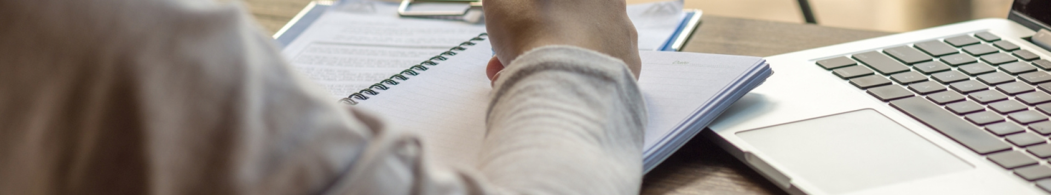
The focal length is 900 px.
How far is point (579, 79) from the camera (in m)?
0.470
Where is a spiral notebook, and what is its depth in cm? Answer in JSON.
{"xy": [466, 97], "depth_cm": 60.2}
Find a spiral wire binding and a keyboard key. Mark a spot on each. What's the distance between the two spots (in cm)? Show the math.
Spiral wire binding: at (409, 72), depth ≈ 64.7 cm
Keyboard key: at (950, 125), depth ≈ 53.5 cm
Gap in the image plane ≈ 33.9 cm
Depth gap = 64.7 - 53.5 = 11.2 cm
Straight-line distance = sqrt(gap in the image plane^2 + depth gap^2) = sqrt(33.9^2 + 11.2^2) = 35.7 cm
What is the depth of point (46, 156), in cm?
35.2
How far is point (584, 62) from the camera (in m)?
0.478
